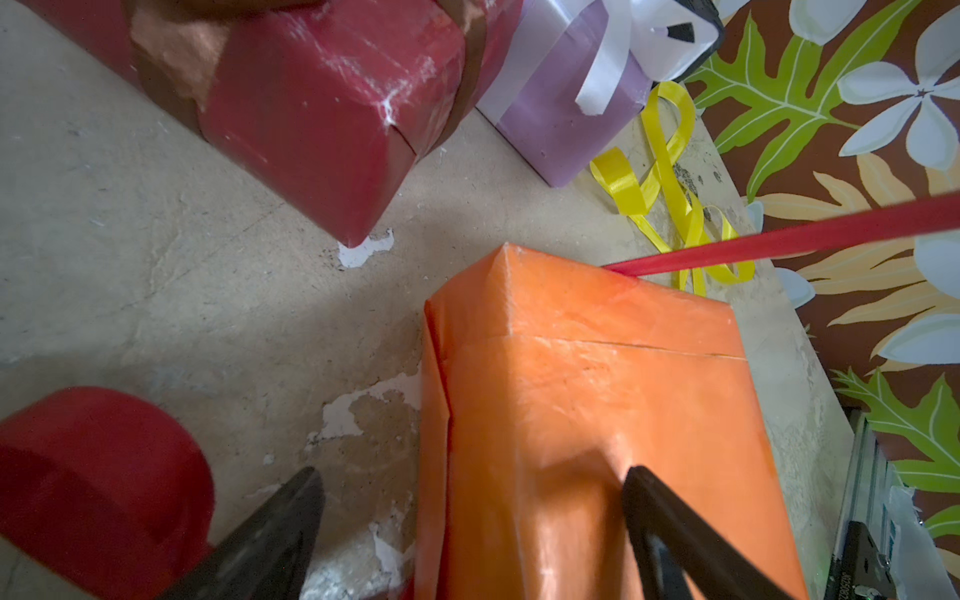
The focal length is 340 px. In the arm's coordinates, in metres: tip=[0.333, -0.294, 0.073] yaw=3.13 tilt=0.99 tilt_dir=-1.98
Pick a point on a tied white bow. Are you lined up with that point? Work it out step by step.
Tied white bow: at (638, 19)
Going straight down, the gripper lands at: (478, 487)
Error right in the picture ≈ 0.084 m
Error up in the picture ≈ 0.219 m
Picture right, in the arm's axes = (cos(yaw), sin(yaw)) = (cos(3.13), sin(3.13)) = (-1.000, 0.012)
Picture up, in the arm's axes = (-sin(yaw), cos(yaw)) = (-0.012, -1.000)
Move = error right × picture right + error up × picture up = 0.084 × (-1.000, 0.012) + 0.219 × (-0.012, -1.000) = (-0.087, -0.218) m
Goal = tip + move = (0.333, -0.294) + (-0.087, -0.218) = (0.246, -0.512) m
Length of the move = √((-0.087)² + (-0.218)²) = 0.235 m
Lined up (within 0.02 m)? 0.235 ≥ 0.02, so no
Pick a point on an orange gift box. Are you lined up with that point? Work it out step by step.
Orange gift box: at (588, 371)
Going straight down, the gripper lands at: (478, 487)
Error right in the picture ≈ 0.029 m
Error up in the picture ≈ 0.030 m
Picture right, in the arm's axes = (cos(yaw), sin(yaw)) = (cos(3.13), sin(3.13)) = (-1.000, 0.012)
Picture up, in the arm's axes = (-sin(yaw), cos(yaw)) = (-0.012, -1.000)
Move = error right × picture right + error up × picture up = 0.029 × (-1.000, 0.012) + 0.030 × (-0.012, -1.000) = (-0.029, -0.030) m
Goal = tip + move = (0.333, -0.294) + (-0.029, -0.030) = (0.304, -0.324) m
Length of the move = √((-0.029)² + (-0.030)²) = 0.042 m
Lined up (within 0.02 m)? 0.042 ≥ 0.02, so no
